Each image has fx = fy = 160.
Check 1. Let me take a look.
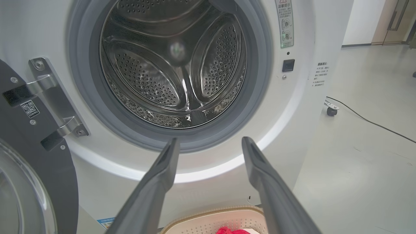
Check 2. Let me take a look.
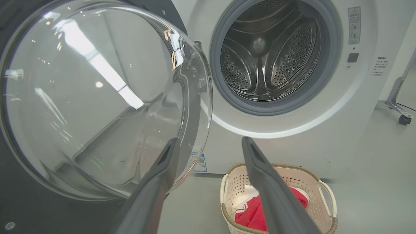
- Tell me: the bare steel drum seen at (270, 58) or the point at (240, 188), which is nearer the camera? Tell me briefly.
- The point at (240, 188).
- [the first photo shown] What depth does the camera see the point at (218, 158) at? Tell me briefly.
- Maybe 370 mm.
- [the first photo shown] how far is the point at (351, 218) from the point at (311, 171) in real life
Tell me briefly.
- Just about 219 mm.
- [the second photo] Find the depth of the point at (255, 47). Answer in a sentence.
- I'd estimate 695 mm.
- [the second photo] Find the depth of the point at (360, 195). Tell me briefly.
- Depth: 609 mm.
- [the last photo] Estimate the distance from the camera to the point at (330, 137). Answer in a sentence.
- It's roughly 485 mm from the lens.
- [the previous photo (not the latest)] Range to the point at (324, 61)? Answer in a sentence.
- The camera is 256 mm from the point at (324, 61).
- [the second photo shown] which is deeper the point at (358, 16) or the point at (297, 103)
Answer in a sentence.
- The point at (297, 103) is further.
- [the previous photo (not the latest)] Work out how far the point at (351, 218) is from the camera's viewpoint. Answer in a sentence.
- I'd estimate 558 mm.
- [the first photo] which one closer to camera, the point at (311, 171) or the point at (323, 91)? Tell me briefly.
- The point at (323, 91), it seems.
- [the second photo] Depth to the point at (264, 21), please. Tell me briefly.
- Maybe 633 mm.
